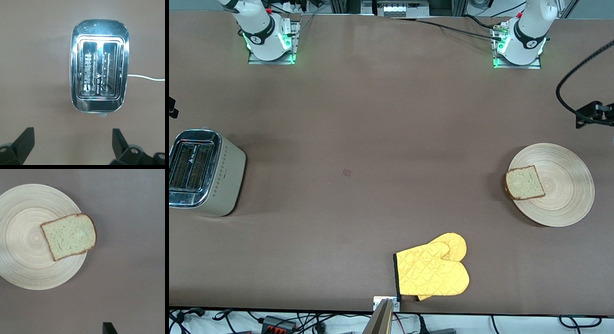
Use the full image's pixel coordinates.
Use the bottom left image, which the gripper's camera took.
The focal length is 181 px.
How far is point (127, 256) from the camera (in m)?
0.56
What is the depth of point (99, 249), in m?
0.56
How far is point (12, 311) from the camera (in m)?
0.61
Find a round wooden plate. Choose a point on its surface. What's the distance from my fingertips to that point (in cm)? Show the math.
Where the fingertips would meet: pixel (50, 326), depth ≈ 16.4 cm
Round wooden plate: pixel (16, 244), depth ≈ 54.5 cm
Ahead = object depth − fingertip depth = 54.5 − 16.4 = 38.1 cm
Right of the fingertips ≈ -12.7 cm
Down from the fingertips ≈ -10.3 cm
Distance = √(ahead² + right² + down²) = √(38.1² + (-12.7)² + (-10.3)²) = 41.5 cm
